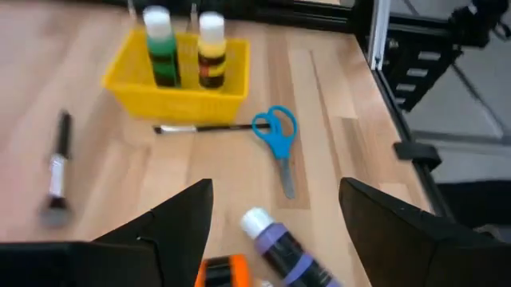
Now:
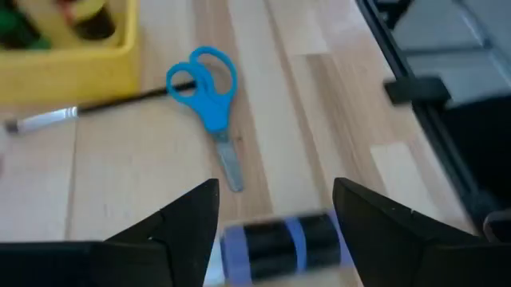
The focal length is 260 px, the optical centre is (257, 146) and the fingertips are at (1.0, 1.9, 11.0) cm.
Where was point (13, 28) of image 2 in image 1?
[173, 75]
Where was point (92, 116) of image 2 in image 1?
[203, 134]
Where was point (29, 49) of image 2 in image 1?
[174, 87]
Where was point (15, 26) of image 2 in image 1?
[174, 74]
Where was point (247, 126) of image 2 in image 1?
[299, 160]
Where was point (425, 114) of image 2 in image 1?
[422, 169]
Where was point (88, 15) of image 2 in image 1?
[216, 74]
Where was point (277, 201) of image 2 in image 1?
[315, 209]
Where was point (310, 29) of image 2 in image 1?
[346, 102]
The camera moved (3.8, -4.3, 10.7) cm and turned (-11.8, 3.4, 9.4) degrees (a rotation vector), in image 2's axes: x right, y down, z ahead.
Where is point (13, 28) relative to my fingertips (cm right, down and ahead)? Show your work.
Match in image 1: (173, 75)
Lens distortion: small
Corrected for the turn = (173, 75) rotated by (11.8, -3.4, -9.4) degrees = (132, 29)
Disparity in x = 132 - 13 = 119 px
Pixels from centre = 132 - 257 = -125 px
Depth = (focal length * move right - pixels from centre * move ahead) / disparity = (260 * 3.8 - (-125) * 10.7) / 119 = (988 - (-1337.5)) / 119 = 2325.5 / 119 = 19.5 cm
Right of the camera: about -18.5 cm
Down from the camera: about -9.0 cm
From the fingertips = (right, down, depth) - fingertips = (-18.5, -9.0, 19.5) - (1.0, 1.9, 11.0) = (-19.5, -10.9, 8.5) cm
If I closed now, would that point be between the fingertips? no
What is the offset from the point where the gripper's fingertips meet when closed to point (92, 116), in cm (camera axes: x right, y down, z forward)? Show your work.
Match in image 1: (203, 134)
Lens distortion: small
Corrected for the turn = (203, 134) rotated by (11.8, -3.4, -9.4) degrees = (179, 90)
Disparity in x = 179 - 92 = 87 px
Pixels from centre = 179 - 257 = -78 px
Depth = (focal length * move right - pixels from centre * move ahead) / disparity = (260 * 3.8 - (-78) * 10.7) / 87 = (988 - (-834.6)) / 87 = 1822.6 / 87 = 20.9 cm
Right of the camera = (x - centre x) * depth / focal length = (92 - 257) * 20.9 / 260 = -13.3 cm
Down from the camera = (y - centre y) * depth / focal length = (116 - 146) * 20.9 / 260 = -2.4 cm
From the fingertips = (right, down, depth) - fingertips = (-13.3, -2.4, 20.9) - (1.0, 1.9, 11.0) = (-14.3, -4.3, 9.9) cm
If I closed now, would that point be between the fingertips? no
